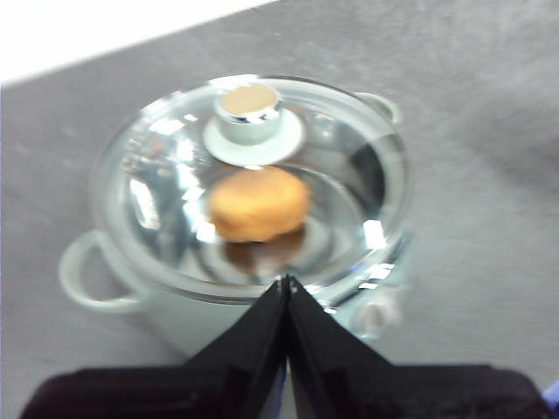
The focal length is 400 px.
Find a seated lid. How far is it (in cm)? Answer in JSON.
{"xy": [254, 183], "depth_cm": 33.3}
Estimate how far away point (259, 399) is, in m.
0.082
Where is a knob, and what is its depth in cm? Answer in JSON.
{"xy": [251, 114], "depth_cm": 25.5}
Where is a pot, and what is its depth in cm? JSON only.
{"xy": [167, 301], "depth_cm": 25.5}
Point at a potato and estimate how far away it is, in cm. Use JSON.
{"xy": [259, 203], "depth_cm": 32.5}
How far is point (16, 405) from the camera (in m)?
0.331
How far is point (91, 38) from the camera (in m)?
0.682
